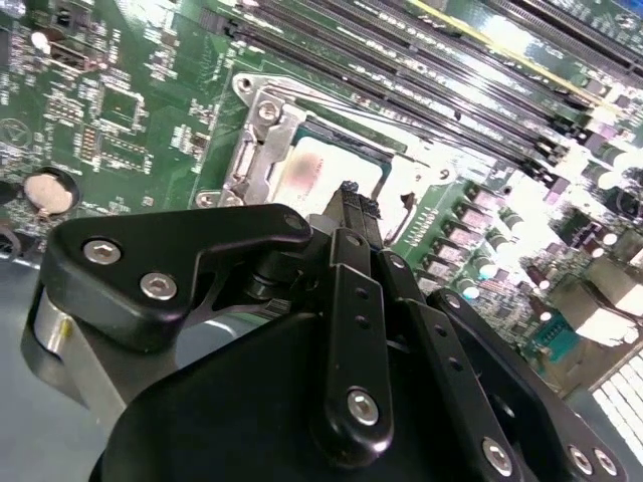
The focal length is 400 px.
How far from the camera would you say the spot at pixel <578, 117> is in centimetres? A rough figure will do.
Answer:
16 centimetres
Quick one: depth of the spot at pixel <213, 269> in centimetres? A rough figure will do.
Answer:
9 centimetres
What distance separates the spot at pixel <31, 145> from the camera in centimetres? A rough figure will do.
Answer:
17 centimetres
